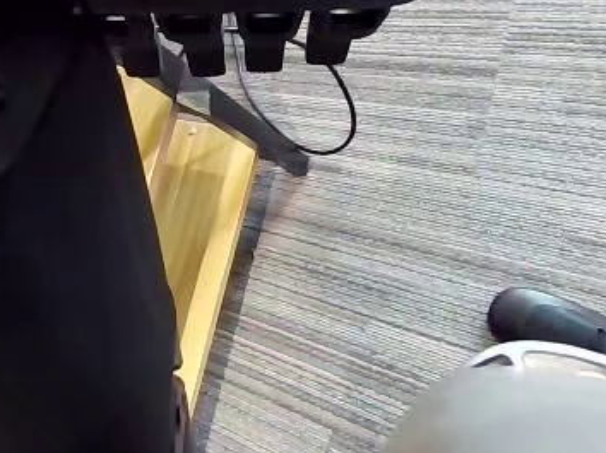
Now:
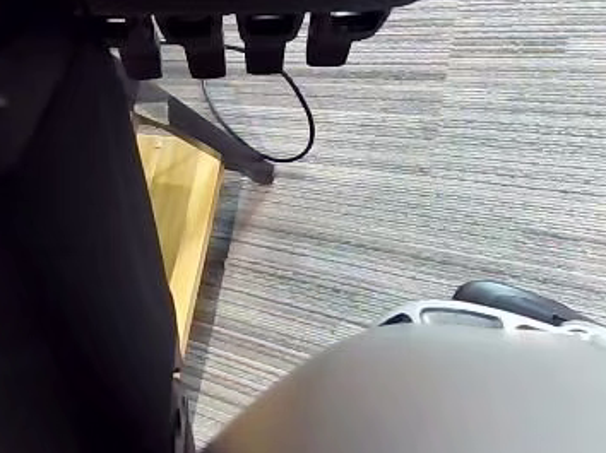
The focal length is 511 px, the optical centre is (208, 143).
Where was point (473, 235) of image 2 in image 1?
[516, 240]
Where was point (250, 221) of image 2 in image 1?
[282, 212]
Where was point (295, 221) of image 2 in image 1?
[328, 215]
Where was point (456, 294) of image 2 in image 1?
[495, 302]
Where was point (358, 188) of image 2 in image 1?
[396, 185]
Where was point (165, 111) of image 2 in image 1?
[206, 100]
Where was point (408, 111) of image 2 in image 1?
[454, 108]
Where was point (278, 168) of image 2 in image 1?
[313, 160]
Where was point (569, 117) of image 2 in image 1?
out of view
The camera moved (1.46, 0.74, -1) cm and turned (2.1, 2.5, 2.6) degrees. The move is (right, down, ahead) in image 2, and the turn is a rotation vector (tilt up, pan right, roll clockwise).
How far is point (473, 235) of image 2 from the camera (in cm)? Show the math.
Same point in image 1: (516, 240)
Lens distortion: small
Corrected for the turn = (516, 240) rotated by (-2.1, -2.5, -2.6) degrees = (493, 243)
Shift in x = 493 - 473 = 20 px
Pixels from centre = 493 - 208 = 285 px
Depth = (focal length × move right - pixels from centre × move ahead) / shift = (511 × 1.46 - 285 × (-1)) / 20 = (746.06 - (-285)) / 20 = 1031.06 / 20 = 51.6 cm
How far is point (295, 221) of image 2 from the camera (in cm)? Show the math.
Same point in image 1: (328, 215)
Lens distortion: small
Corrected for the turn = (328, 215) rotated by (-2.1, -2.5, -2.6) degrees = (309, 228)
Shift in x = 309 - 295 = 14 px
Pixels from centre = 309 - 208 = 101 px
Depth = (focal length × move right - pixels from centre × move ahead) / shift = (511 × 1.46 - 101 × (-1)) / 14 = (746.06 - (-101)) / 14 = 847.06 / 14 = 60.5 cm
